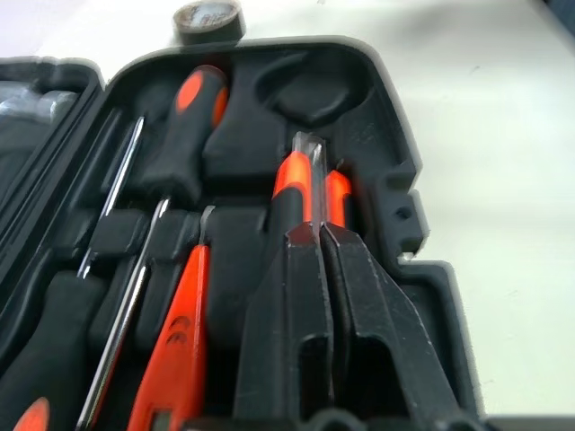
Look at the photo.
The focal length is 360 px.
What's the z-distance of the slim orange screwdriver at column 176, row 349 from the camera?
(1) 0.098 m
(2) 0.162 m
(1) 0.098 m
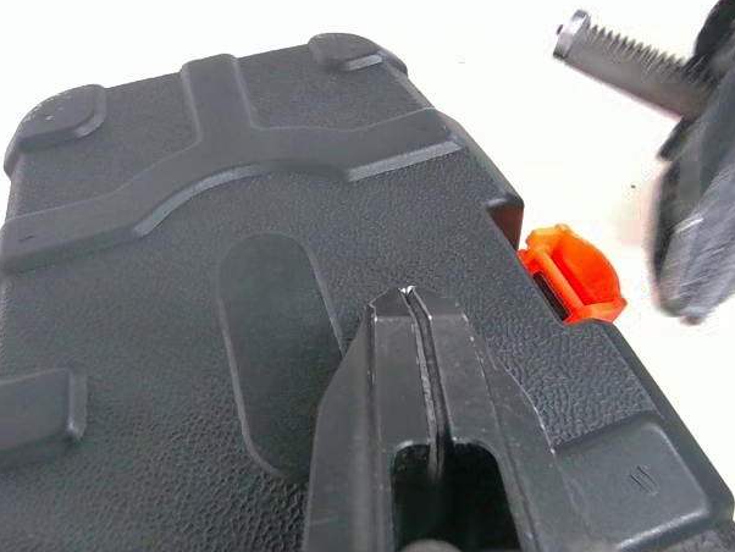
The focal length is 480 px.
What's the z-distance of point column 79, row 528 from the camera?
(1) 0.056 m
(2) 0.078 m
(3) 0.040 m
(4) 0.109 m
(2) 0.078 m
